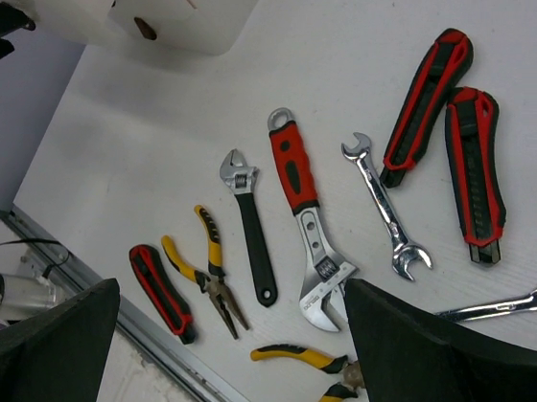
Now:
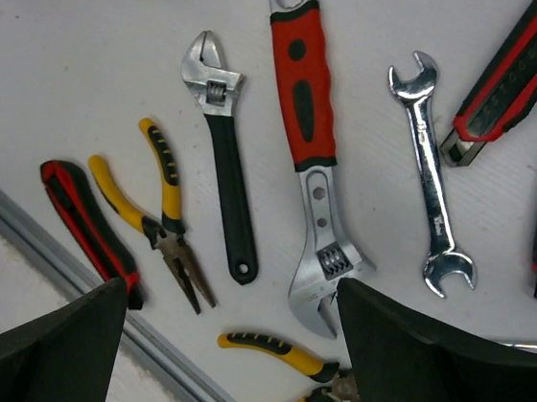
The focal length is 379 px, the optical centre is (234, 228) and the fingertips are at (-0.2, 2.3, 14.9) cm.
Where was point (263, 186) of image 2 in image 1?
[275, 233]
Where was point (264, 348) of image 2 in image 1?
[285, 352]
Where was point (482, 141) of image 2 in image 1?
[403, 168]
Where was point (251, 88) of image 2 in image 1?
[263, 176]
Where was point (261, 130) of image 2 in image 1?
[270, 198]
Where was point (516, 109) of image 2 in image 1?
[416, 144]
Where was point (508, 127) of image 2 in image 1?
[417, 158]
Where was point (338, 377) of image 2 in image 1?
[347, 366]
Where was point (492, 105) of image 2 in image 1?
[403, 148]
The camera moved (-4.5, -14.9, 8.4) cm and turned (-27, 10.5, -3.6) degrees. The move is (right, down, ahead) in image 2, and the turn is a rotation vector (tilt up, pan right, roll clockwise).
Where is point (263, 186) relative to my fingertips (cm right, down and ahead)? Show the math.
Same point in image 1: (275, 233)
Lens distortion: small
Corrected for the turn = (275, 233) rotated by (27, -10.5, 3.6) degrees = (210, 42)
Disparity in y = 42 - 186 = -144 px
Pixels from centre = 42 - 228 = -186 px
Depth = (focal length * move down - pixels from centre * move ahead) / disparity = (379 * (-14.9) - (-186) * 8.4) / (-144) = (-5647.1 - (-1562.4)) / (-144) = -4084.7 / (-144) = 28.4 cm
Right of the camera = (x - centre x) * depth / focal length = (263 - 234) * 28.4 / 379 = 2.2 cm
Down from the camera = (y - centre y) * depth / focal length = (186 - 228) * 28.4 / 379 = -3.1 cm
From the fingertips = (right, down, depth) - fingertips = (2.2, -3.1, 28.4) - (-0.2, 2.3, 14.9) = (2.4, -5.4, 13.5) cm
Between the fingers? no
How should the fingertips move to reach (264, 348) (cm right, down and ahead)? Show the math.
Same point in image 1: (285, 352)
Lens distortion: small
Corrected for the turn = (285, 352) rotated by (27, -10.5, 3.6) degrees = (211, 169)
Disparity in y = 169 - 348 = -179 px
Pixels from centre = 169 - 228 = -59 px
Depth = (focal length * move down - pixels from centre * move ahead) / disparity = (379 * (-14.9) - (-59) * 8.4) / (-179) = (-5647.1 - (-495.6)) / (-179) = -5151.5 / (-179) = 28.8 cm
Right of the camera = (x - centre x) * depth / focal length = (264 - 234) * 28.8 / 379 = 2.3 cm
Down from the camera = (y - centre y) * depth / focal length = (348 - 228) * 28.8 / 379 = 9.1 cm
From the fingertips = (right, down, depth) - fingertips = (2.3, 9.1, 28.8) - (-0.2, 2.3, 14.9) = (2.5, 6.8, 13.9) cm
Between the fingers? no
